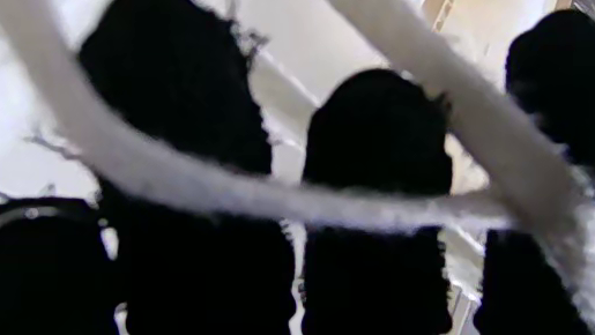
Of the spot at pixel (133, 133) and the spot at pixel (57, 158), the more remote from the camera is the spot at pixel (57, 158).
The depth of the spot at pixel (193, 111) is 8 cm.
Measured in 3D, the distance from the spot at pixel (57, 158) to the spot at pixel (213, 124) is 39 cm.
